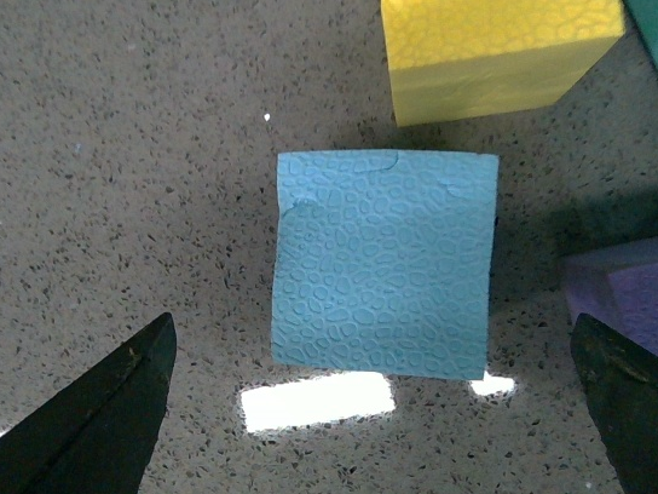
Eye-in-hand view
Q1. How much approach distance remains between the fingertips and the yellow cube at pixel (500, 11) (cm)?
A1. 4.8 centimetres.

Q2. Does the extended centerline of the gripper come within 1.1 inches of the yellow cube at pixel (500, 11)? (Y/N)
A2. N.

